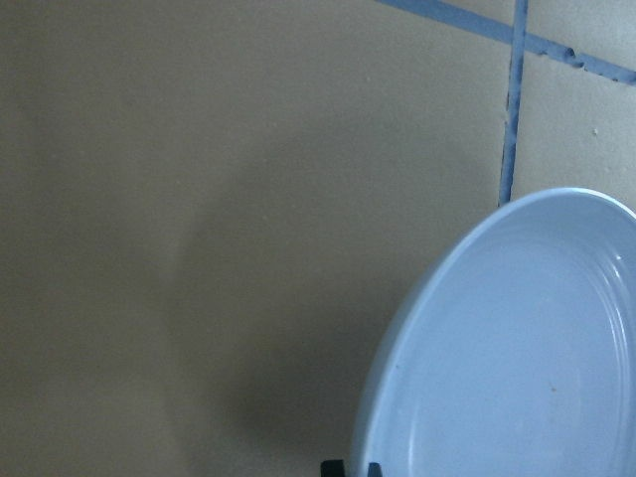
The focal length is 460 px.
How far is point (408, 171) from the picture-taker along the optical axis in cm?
22.3

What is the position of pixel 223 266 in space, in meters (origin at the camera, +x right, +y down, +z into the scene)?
(-0.038, 0.010, 0.182)

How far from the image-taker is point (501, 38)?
24.5 cm

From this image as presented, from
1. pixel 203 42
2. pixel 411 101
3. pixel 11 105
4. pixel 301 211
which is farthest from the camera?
pixel 411 101

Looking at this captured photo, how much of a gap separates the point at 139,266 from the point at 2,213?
1.78 inches

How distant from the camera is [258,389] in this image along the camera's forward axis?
0.635 ft

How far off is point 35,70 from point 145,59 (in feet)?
0.114

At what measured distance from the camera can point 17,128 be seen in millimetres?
146

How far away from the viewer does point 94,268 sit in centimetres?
16.0

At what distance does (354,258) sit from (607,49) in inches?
8.89

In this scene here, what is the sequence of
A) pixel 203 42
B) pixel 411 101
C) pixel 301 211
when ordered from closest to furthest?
pixel 203 42, pixel 301 211, pixel 411 101

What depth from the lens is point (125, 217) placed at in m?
0.164

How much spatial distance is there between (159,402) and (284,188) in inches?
3.80

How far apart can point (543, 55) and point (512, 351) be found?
0.170 meters

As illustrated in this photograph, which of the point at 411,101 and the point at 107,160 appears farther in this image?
the point at 411,101

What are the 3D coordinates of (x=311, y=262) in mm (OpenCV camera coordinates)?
(-3, 9, 201)

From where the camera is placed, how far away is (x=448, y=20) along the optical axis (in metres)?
0.227

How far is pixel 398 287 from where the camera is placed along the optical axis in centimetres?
22.5

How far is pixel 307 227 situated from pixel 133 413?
9.9cm

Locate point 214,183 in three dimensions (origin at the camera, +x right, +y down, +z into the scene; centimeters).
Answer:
(-4.0, -2.2, 17.8)

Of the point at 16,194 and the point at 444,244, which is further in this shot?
the point at 444,244

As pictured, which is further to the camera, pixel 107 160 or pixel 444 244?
pixel 444 244

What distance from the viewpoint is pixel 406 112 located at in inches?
8.65
